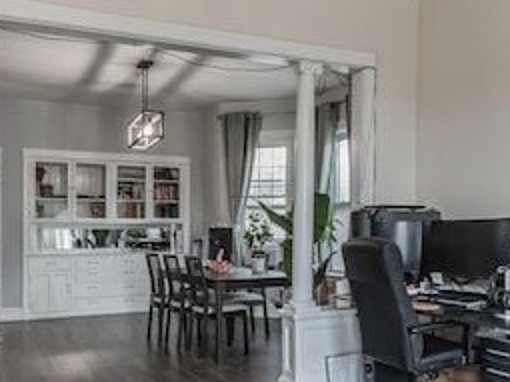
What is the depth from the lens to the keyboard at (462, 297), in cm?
387.9
